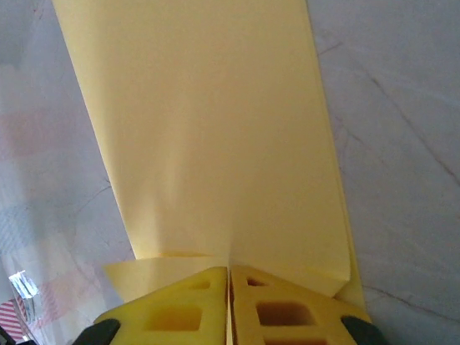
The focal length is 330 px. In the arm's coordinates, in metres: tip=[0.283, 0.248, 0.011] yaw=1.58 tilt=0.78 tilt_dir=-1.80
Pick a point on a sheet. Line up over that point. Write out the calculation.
Sheet: pixel (204, 109)
Going straight down, the gripper lands at: (234, 280)
Gap right in the picture ≈ -0.007 m
Gap up in the picture ≈ 0.049 m
Picture right, in the arm's axes = (cos(yaw), sin(yaw)) = (cos(1.58), sin(1.58)) = (-0.009, 1.000)
Picture up, in the arm's axes = (-sin(yaw), cos(yaw)) = (-1.000, -0.009)
Move = gap right × picture right + gap up × picture up = -0.007 × (-0.009, 1.000) + 0.049 × (-1.000, -0.009) = (-0.049, -0.007) m
Goal = tip + move = (0.283, 0.248) + (-0.049, -0.007) = (0.234, 0.241) m
Length of the move = √((-0.049)² + (-0.007)²) = 0.049 m
Lined up already (within 0.02 m)? 0.049 ≥ 0.02, so no
